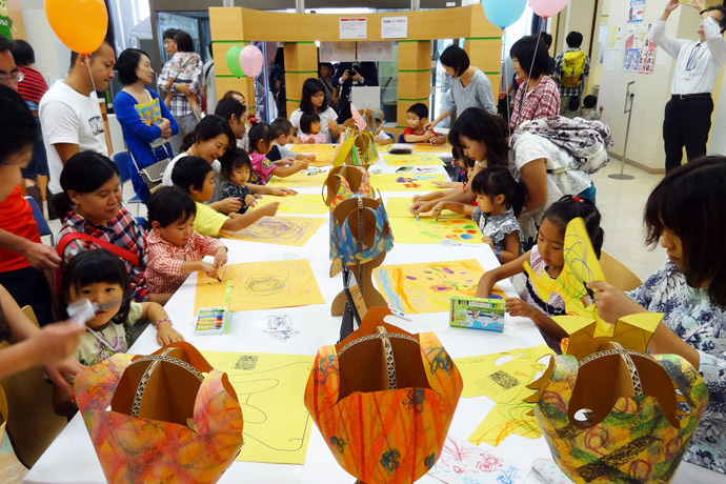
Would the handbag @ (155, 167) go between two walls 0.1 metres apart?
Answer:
no
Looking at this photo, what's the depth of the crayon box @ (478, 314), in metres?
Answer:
2.10
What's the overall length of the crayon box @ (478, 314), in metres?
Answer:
0.16
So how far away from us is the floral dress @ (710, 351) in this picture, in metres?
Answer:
1.76
